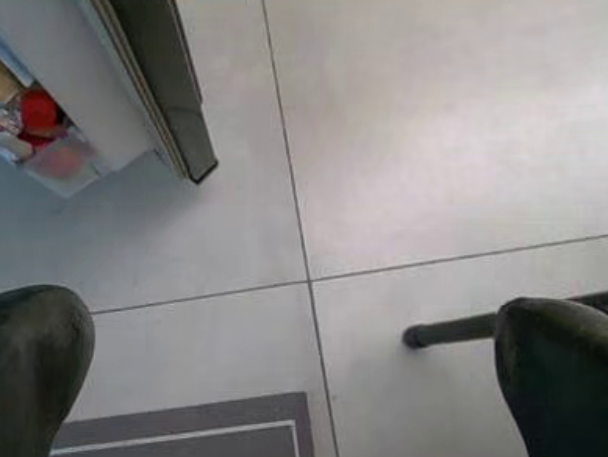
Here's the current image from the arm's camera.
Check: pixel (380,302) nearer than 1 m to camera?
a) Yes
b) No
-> a
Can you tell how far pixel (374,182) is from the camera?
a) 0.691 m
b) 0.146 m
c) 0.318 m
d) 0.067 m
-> a
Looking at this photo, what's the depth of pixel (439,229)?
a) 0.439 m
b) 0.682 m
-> b
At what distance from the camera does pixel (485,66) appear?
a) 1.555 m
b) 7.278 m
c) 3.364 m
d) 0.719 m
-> d
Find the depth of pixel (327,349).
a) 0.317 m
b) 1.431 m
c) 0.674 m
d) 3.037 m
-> c
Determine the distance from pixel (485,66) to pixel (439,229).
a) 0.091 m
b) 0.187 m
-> b
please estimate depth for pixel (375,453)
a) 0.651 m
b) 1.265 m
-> a
